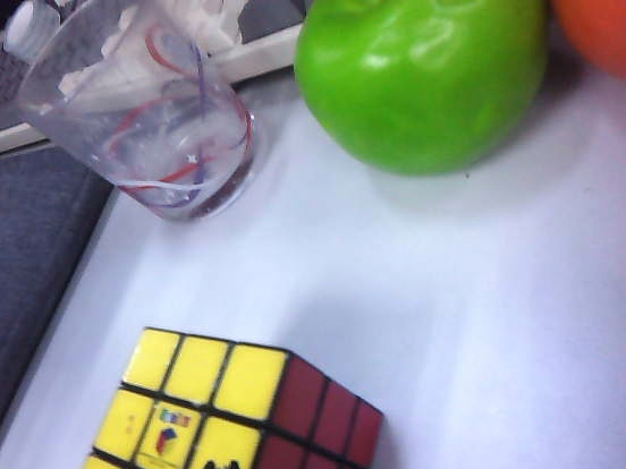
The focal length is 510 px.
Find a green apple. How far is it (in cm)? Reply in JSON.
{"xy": [417, 84], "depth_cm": 15.0}
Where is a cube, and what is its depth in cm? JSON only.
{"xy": [199, 399], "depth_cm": 13.4}
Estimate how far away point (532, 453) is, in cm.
13.8
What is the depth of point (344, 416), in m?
0.15
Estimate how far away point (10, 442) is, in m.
0.27
